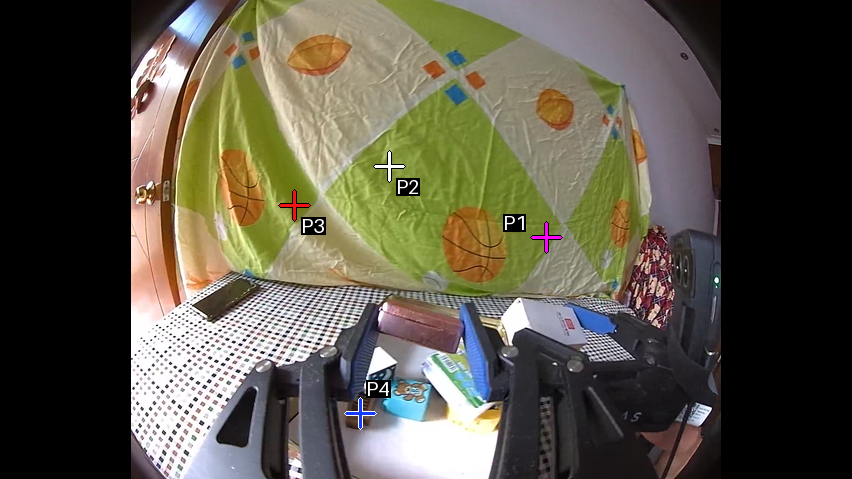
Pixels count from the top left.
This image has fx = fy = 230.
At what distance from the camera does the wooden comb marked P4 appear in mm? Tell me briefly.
It's about 168 mm away.
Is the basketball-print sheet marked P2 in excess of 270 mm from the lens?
yes
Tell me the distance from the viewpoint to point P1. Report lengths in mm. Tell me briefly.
479 mm from the camera.
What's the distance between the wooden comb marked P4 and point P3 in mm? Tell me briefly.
approx 384 mm
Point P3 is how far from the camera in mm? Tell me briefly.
Roughly 392 mm.
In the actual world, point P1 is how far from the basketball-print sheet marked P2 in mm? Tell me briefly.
Best guess: 390 mm.
